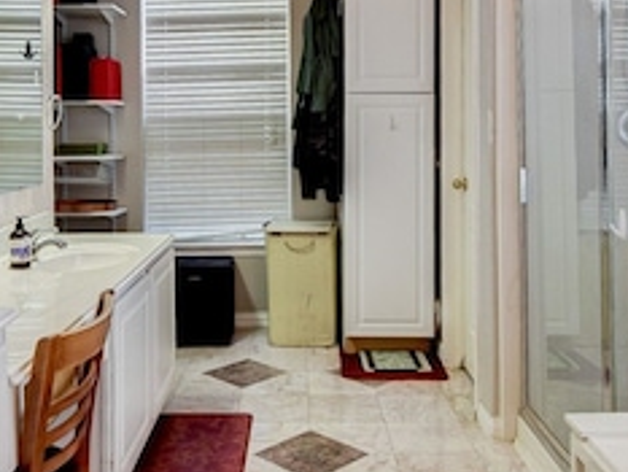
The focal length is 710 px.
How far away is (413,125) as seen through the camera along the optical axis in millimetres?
3497

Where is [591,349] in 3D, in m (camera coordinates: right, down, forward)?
(0.82, 0.32, 2.22)

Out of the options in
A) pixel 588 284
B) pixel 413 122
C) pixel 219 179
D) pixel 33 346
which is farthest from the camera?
pixel 219 179

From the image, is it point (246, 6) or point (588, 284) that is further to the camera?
point (246, 6)

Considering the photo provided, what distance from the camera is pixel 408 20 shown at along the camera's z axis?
11.1 ft

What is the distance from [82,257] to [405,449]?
4.51ft

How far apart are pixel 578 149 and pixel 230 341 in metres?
2.25

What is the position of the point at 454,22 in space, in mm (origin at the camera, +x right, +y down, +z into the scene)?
(666, -1033, 3306)

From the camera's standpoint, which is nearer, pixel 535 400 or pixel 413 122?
pixel 535 400

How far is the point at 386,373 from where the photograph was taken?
3476 millimetres

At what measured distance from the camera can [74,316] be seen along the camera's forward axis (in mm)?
1812

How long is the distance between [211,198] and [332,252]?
2.73 feet

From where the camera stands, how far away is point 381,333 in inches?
144

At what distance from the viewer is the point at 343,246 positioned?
3.67m

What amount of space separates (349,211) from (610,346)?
1685mm

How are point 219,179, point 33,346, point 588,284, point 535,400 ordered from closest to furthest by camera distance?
1. point 33,346
2. point 588,284
3. point 535,400
4. point 219,179

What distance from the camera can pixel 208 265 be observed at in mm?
3825

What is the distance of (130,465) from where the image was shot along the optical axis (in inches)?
89.2

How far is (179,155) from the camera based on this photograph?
4.07 metres

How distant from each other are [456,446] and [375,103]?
1603 mm

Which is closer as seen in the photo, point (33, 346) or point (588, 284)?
point (33, 346)

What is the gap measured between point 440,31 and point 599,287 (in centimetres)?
172

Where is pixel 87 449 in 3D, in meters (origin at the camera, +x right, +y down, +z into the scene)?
(-0.52, 0.47, 1.68)
